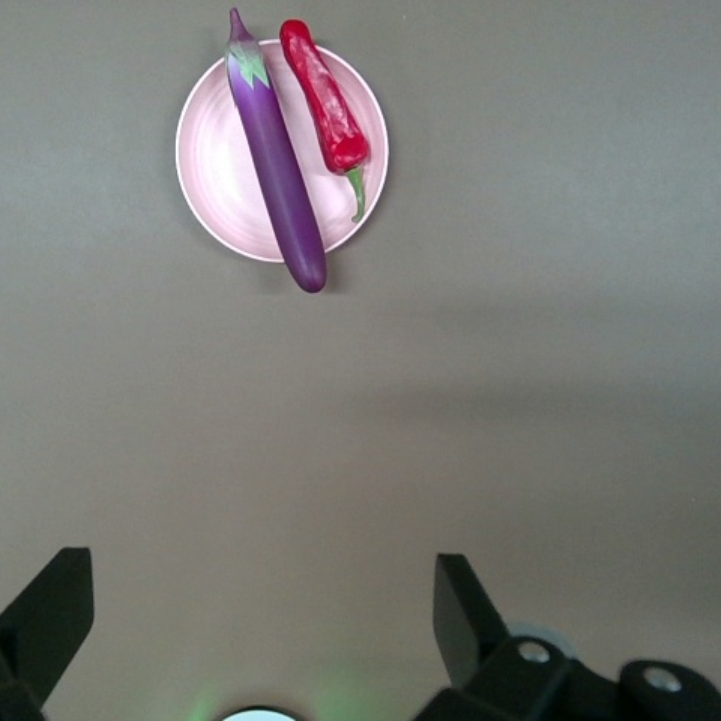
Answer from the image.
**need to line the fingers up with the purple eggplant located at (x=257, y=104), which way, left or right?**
left

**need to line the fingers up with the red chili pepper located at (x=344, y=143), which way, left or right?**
right

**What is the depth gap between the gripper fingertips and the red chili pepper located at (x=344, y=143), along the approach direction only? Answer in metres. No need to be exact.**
about 0.38 m

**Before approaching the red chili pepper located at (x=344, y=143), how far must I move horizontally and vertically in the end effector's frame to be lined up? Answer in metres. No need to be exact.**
right 0.05 m, up 0.23 m

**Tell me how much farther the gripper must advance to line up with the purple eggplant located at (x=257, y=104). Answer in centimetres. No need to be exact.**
about 36 cm

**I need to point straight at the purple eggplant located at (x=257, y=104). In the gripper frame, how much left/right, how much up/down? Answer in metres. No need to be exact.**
left 0.03 m, up 0.26 m

